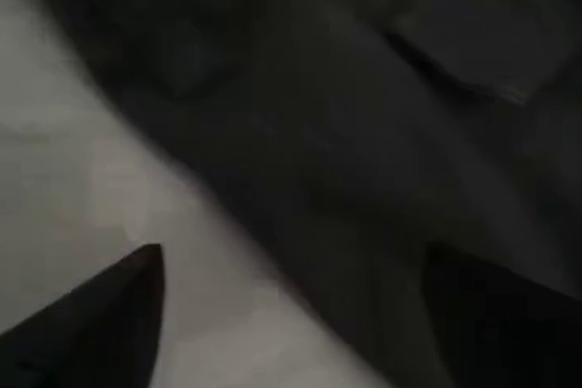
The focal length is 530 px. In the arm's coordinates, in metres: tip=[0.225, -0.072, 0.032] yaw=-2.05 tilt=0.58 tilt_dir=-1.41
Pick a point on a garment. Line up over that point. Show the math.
Garment: pixel (440, 63)
Where the gripper would land: (236, 246)
Offset right in the picture ≈ 0.057 m
Offset up in the picture ≈ 0.051 m
Picture right, in the arm's axes = (cos(yaw), sin(yaw)) = (cos(-2.05), sin(-2.05)) = (-0.461, -0.887)
Picture up, in the arm's axes = (-sin(yaw), cos(yaw)) = (0.887, -0.461)
Move = offset right * picture right + offset up * picture up = 0.057 * (-0.461, -0.887) + 0.051 * (0.887, -0.461) = (0.019, -0.074) m
New position = tip + move = (0.225, -0.072) + (0.019, -0.074) = (0.244, -0.146) m
Distance to move = sqrt(0.019^2 + (-0.074)^2) = 0.076 m
Lined up before moving (within 0.02 m)? 0.076 >= 0.02, so no
